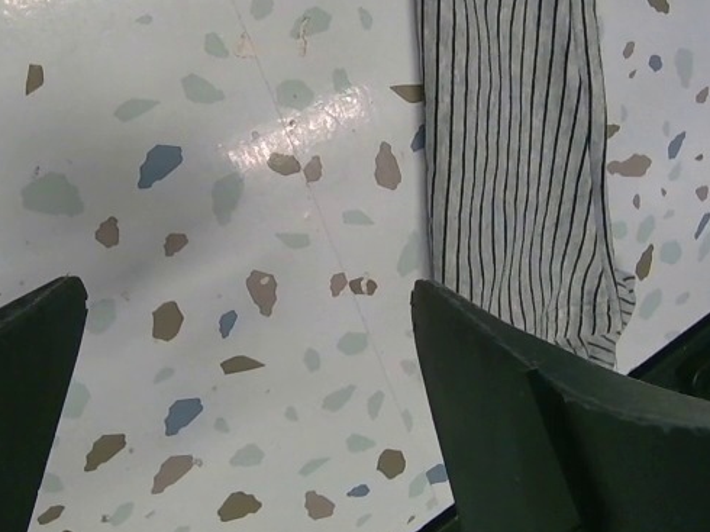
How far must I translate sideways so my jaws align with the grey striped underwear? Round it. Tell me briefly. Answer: Close to 0.11 metres to the right.
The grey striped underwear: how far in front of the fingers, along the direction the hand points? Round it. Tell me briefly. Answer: 0.10 metres forward.
